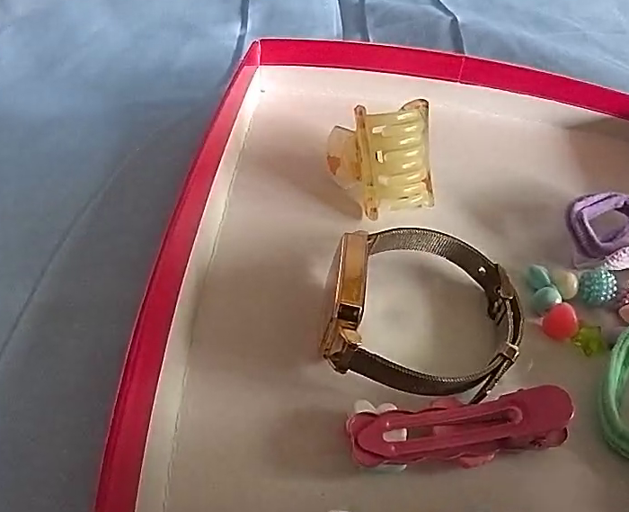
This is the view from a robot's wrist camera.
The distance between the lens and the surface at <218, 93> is 29 cm.
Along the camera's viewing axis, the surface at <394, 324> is 16 cm out.
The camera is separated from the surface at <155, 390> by 13 cm.
